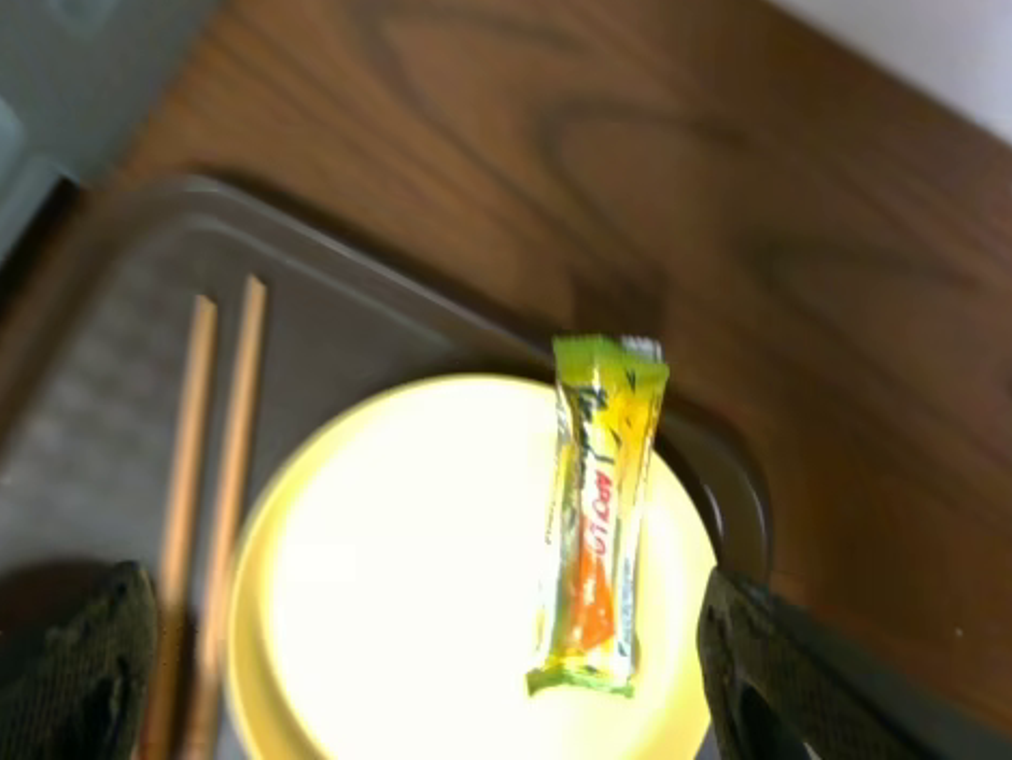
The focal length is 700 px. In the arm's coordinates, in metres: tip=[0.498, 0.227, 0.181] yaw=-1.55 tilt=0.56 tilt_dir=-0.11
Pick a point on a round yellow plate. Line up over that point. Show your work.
Round yellow plate: at (388, 556)
Going straight down, the gripper lands at: (381, 513)
Gap right in the picture ~ 0.003 m
Gap up in the picture ~ -0.017 m
Picture right, in the arm's axes = (cos(yaw), sin(yaw)) = (cos(-1.55), sin(-1.55)) = (0.021, -1.000)
Picture up, in the arm's axes = (-sin(yaw), cos(yaw)) = (1.000, 0.021)
Move = gap right * picture right + gap up * picture up = 0.003 * (0.021, -1.000) + (-0.017) * (1.000, 0.021) = (-0.017, -0.003) m
New position = tip + move = (0.498, 0.227) + (-0.017, -0.003) = (0.481, 0.224) m
Distance to move = sqrt((-0.017)**2 + (-0.003)**2) = 0.017 m
Lined up before the move (within 0.02 m)? 0.017 < 0.02, so yes
